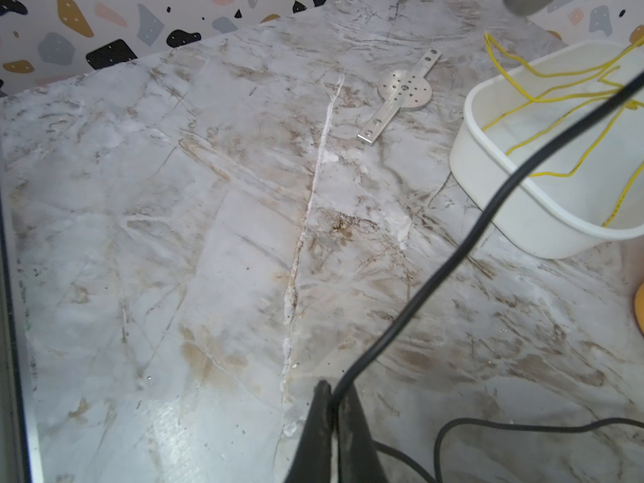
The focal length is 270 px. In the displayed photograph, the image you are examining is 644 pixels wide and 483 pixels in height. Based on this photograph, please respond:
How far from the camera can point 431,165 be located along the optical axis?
281 mm

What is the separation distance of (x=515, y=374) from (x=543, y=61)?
0.889 feet

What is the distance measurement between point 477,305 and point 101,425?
27.9cm

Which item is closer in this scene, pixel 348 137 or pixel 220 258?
pixel 220 258

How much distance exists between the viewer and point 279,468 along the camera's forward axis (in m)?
0.173

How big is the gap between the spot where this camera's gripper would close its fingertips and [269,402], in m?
0.115

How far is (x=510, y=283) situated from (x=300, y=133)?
0.804 feet

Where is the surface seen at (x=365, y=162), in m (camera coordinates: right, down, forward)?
(0.046, -0.077, 0.282)

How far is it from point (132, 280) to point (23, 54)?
0.353 metres

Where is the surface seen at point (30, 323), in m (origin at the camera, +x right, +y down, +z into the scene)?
(-0.215, 0.056, 0.212)

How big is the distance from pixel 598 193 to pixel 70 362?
47.8 centimetres

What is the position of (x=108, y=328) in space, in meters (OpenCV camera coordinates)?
(-0.157, 0.060, 0.210)

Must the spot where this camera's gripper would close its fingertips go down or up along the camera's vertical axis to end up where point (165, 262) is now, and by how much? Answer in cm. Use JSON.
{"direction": "up", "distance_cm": 3.3}

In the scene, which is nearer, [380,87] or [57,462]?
[57,462]

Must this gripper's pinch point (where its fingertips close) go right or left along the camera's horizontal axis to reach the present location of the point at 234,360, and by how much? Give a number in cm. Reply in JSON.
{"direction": "left", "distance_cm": 6.6}

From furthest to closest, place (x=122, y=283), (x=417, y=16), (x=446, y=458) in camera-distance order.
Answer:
(x=417, y=16), (x=122, y=283), (x=446, y=458)

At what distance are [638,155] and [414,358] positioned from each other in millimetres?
339

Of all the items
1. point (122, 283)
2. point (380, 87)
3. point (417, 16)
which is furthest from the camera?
point (417, 16)

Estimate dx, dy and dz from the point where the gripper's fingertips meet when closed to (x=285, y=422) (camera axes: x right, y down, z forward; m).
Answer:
(-0.028, 0.063, 0.089)

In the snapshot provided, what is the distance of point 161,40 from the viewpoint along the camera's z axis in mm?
410

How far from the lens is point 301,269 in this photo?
9.05 inches

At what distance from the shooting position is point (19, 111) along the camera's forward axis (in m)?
0.310

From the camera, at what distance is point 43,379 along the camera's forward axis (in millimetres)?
196

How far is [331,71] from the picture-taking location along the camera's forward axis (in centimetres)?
34.8

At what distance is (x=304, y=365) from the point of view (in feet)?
0.651

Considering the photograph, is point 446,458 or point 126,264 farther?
point 126,264

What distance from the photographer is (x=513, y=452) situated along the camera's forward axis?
17.5 centimetres
